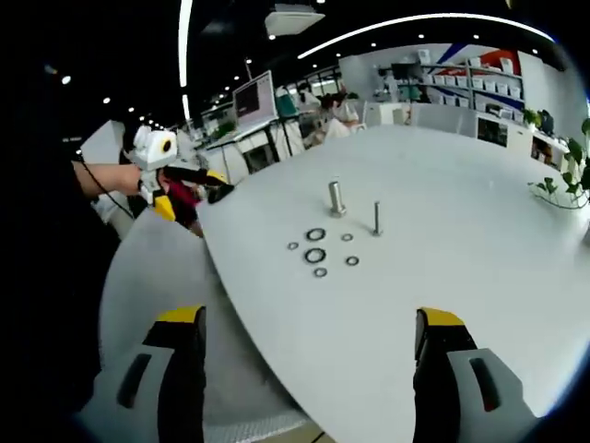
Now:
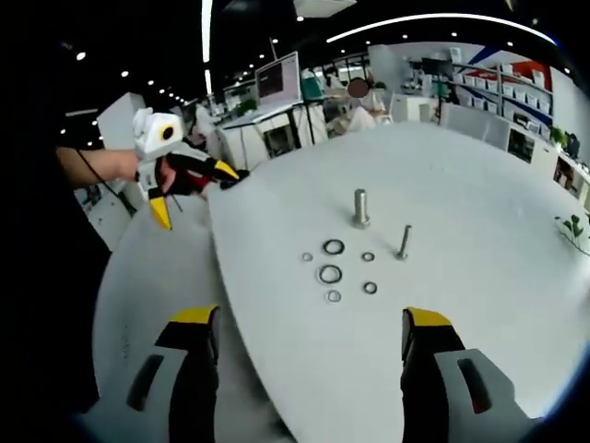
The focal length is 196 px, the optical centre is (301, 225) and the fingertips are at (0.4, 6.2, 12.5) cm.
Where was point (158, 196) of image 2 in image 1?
[161, 195]
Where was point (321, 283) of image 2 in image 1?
[308, 264]
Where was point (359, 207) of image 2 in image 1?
[335, 198]
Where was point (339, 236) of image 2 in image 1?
[320, 225]
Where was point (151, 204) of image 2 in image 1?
[156, 201]
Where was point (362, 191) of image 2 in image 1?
[335, 182]
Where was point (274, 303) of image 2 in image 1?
[267, 285]
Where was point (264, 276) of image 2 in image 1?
[256, 266]
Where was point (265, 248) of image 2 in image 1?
[255, 243]
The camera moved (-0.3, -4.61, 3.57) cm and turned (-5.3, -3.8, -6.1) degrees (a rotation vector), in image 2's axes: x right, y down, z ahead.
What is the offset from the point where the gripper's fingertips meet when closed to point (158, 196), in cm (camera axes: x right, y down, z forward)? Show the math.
Match in image 1: (161, 195)
Lens distortion: too large to triangulate
Depth by eye ~ 21.9 cm
Right of the camera ~ -20.2 cm
Down from the camera ~ -4.1 cm
From the fingertips = (right, down, depth) - fingertips = (-20.2, -4.1, 21.9) - (0.4, 6.2, 12.5) = (-20.6, -10.3, 9.4) cm
If I closed now, would that point be between the fingertips? no
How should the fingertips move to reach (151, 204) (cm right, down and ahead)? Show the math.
Match in image 1: (156, 201)
Lens distortion: too large to triangulate
Depth by eye ~ 20.5 cm
Right of the camera ~ -20.1 cm
Down from the camera ~ -2.8 cm
From the fingertips = (right, down, depth) - fingertips = (-20.1, -2.8, 20.5) - (0.4, 6.2, 12.5) = (-20.5, -9.0, 8.0) cm
If I closed now, would that point be between the fingertips? no
